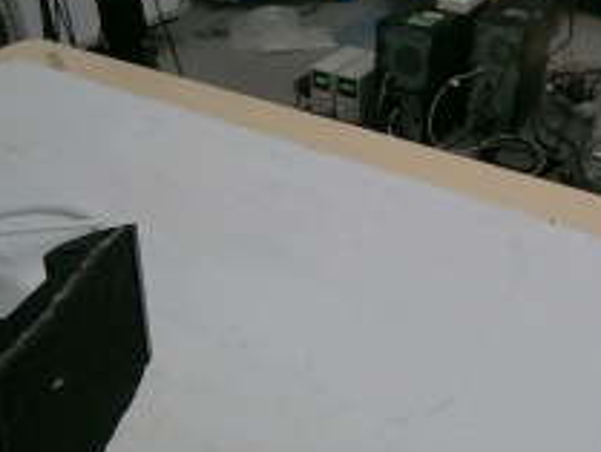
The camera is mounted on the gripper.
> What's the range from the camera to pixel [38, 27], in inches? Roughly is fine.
Its depth is about 86 in.
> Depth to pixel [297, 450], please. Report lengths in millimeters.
Around 289 mm.
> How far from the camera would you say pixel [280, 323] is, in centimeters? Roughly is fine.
Approximately 36 cm.
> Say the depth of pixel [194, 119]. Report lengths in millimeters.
564 mm from the camera.
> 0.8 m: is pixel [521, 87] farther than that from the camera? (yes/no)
yes
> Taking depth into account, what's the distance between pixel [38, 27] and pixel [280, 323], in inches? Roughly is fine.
Just about 85 in.
